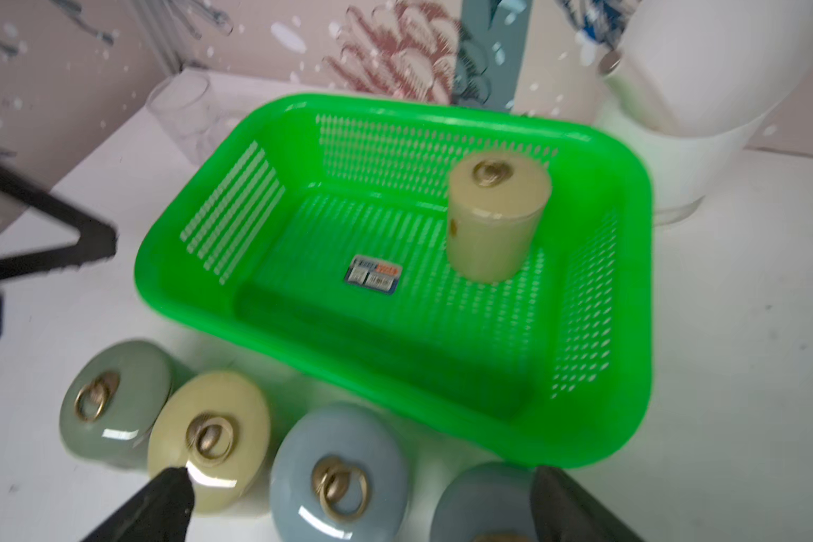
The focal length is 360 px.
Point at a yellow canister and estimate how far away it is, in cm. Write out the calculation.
Pixel: (500, 185)
Edges: (448, 198), (534, 232)
Size in the image = sqrt((534 - 448)^2 + (232 - 198)^2) = 92 px
True size: about 7.4 cm
Distance = focal length * true size / size in the image = 360 * 7.4 / 92 = 29.0 cm
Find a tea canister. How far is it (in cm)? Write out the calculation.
Pixel: (340, 473)
Edges: (270, 490), (408, 490)
Size in the image = 408 - 270 = 138 px
True size: about 7.7 cm
Distance = focal length * true size / size in the image = 360 * 7.7 / 138 = 20.1 cm
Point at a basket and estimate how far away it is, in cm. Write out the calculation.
Pixel: (517, 364)
Edges: (214, 154), (650, 336)
Size in the image = sqrt((650 - 214)^2 + (336 - 154)^2) = 472 px
True size: about 37.4 cm
Distance = focal length * true size / size in the image = 360 * 37.4 / 472 = 28.5 cm
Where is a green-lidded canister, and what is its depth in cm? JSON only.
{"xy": [117, 395], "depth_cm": 23.9}
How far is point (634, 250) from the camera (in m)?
0.24
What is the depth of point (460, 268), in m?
0.34
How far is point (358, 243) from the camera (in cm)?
39.7
